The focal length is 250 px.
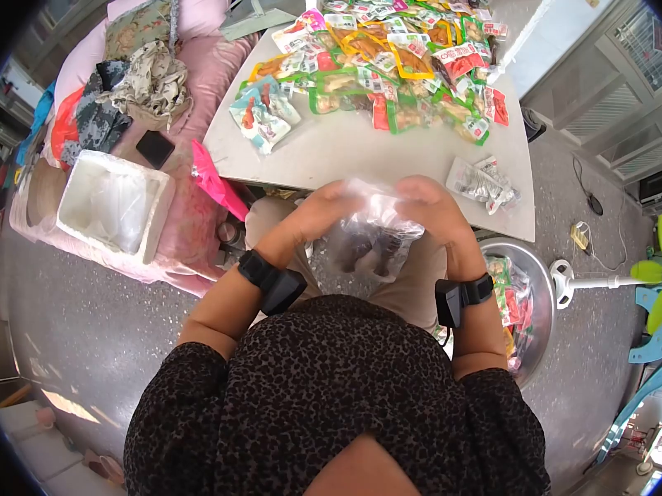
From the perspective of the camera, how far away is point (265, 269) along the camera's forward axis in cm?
32.4

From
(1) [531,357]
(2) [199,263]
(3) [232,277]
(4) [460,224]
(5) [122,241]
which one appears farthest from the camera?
(1) [531,357]

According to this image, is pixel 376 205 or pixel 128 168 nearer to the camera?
pixel 376 205

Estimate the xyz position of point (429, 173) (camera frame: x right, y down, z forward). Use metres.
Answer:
(0.196, -0.152, 0.469)

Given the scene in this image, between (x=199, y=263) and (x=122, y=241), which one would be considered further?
(x=199, y=263)

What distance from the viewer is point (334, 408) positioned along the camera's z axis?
0.565ft

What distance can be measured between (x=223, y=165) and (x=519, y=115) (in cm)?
79.0

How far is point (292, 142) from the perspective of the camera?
475mm

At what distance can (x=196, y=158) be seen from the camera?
476mm

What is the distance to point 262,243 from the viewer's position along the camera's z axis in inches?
12.99

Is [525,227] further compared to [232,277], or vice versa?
[525,227]

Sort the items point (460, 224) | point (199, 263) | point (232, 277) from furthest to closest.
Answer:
point (199, 263) → point (232, 277) → point (460, 224)

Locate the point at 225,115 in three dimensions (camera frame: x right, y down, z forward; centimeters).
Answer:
(-24.4, -30.0, 48.3)

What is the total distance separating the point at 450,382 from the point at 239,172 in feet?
1.627

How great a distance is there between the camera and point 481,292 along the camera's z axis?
0.295 metres

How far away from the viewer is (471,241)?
0.953 feet

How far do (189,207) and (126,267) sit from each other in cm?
25.0

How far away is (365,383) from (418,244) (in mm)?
354

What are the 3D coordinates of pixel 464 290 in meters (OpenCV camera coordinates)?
(0.179, 0.058, 0.302)

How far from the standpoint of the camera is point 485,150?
0.481 m

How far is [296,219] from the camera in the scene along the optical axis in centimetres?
32.7

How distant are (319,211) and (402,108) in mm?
329

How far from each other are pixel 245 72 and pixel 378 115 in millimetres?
365
